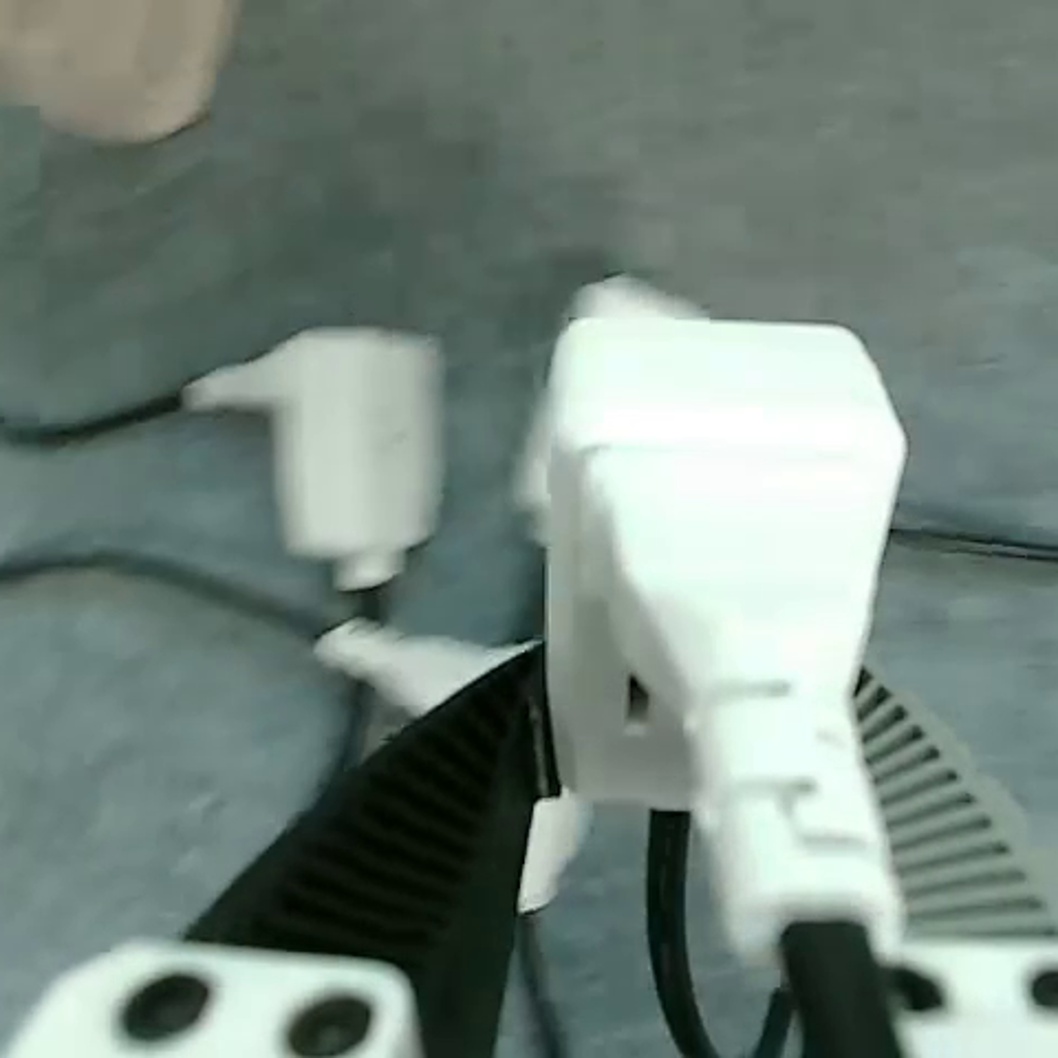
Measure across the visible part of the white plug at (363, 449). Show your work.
Actual size ≈ 5.2 cm
Edges: (287, 342), (425, 536)
Apparent size = sqrt((425 - 287)^2 + (536 - 342)^2) = 238 px
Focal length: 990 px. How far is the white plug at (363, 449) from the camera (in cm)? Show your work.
Depth = focal length * actual size / apparent size = 990 * 5.2 / 238 = 21.6 cm
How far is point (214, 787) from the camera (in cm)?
25.2
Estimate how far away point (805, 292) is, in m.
0.211
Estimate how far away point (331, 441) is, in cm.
20.5
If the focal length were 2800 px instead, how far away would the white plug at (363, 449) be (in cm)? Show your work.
Depth = focal length * actual size / apparent size = 2800 * 5.2 / 238 = 61.2 cm
